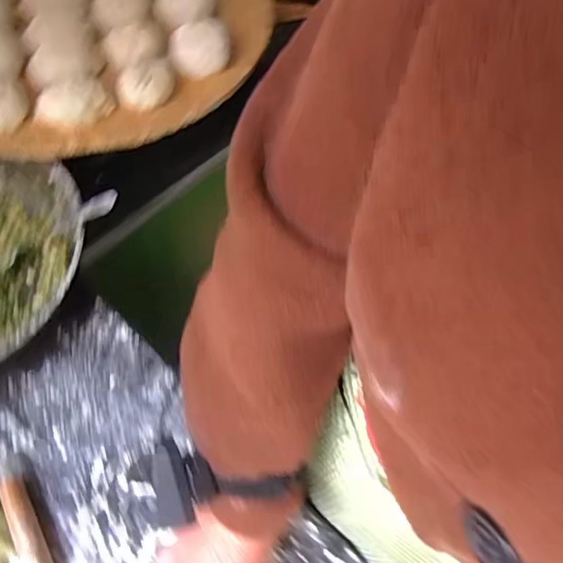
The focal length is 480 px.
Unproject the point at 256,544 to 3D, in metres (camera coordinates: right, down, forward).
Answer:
(-0.021, 0.211, 0.360)

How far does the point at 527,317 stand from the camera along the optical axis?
16.2 cm

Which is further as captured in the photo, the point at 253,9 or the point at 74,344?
the point at 253,9

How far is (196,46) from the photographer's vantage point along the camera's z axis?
624 mm

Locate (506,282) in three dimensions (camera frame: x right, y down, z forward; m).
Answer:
(0.070, 0.002, 0.164)

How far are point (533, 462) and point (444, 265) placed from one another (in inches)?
2.88

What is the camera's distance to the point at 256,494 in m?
0.349

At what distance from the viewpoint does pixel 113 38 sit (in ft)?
2.025

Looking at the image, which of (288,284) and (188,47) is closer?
(288,284)

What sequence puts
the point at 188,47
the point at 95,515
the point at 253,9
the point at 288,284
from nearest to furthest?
the point at 288,284
the point at 95,515
the point at 188,47
the point at 253,9

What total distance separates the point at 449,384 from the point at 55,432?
0.433 metres

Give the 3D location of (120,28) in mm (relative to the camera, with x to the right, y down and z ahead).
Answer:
(-203, -304, 619)

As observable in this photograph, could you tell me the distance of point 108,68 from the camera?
62.7cm

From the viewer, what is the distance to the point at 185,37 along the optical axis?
61.9 centimetres

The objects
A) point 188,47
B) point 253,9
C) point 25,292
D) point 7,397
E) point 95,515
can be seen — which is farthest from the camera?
point 253,9

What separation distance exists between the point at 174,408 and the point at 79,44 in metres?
0.461

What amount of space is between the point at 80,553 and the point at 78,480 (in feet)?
0.226

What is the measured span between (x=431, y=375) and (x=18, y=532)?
41.6 cm

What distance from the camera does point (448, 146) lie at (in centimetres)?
15.8

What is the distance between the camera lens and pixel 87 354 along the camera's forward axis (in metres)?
0.524

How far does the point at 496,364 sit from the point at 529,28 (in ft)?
0.327

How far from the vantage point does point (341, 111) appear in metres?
0.215

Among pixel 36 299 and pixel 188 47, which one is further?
pixel 188 47
